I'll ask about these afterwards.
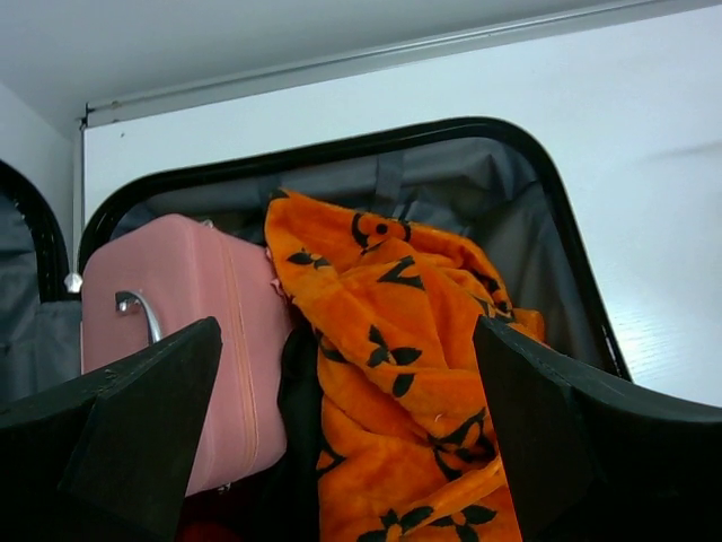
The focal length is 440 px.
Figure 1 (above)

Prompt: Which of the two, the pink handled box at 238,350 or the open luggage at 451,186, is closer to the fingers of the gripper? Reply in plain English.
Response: Of the pink handled box at 238,350 and the open luggage at 451,186, the one the claw is nearest to is the pink handled box.

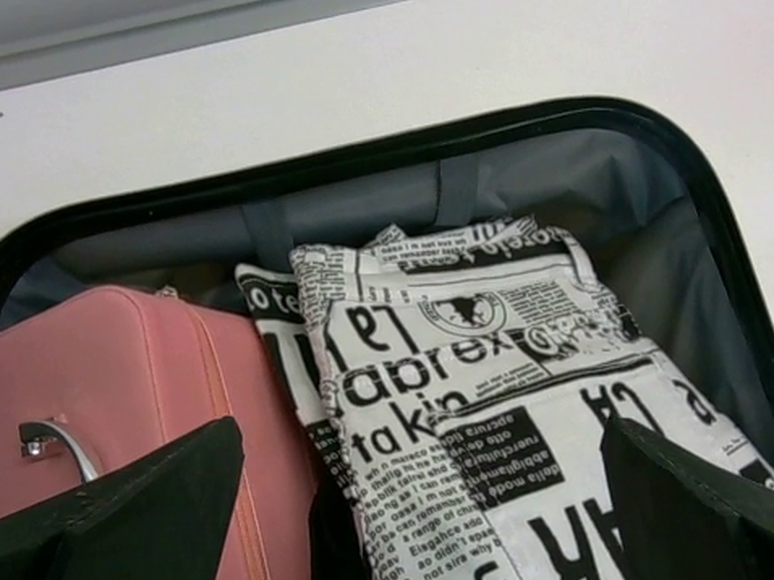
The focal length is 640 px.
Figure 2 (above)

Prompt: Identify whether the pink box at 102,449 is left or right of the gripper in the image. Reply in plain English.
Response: In this image, the pink box at 102,449 sits on the gripper's left.

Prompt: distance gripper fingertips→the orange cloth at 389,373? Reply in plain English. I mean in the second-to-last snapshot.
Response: From the fingertips, the distance to the orange cloth at 389,373 comes to 15.5 centimetres.

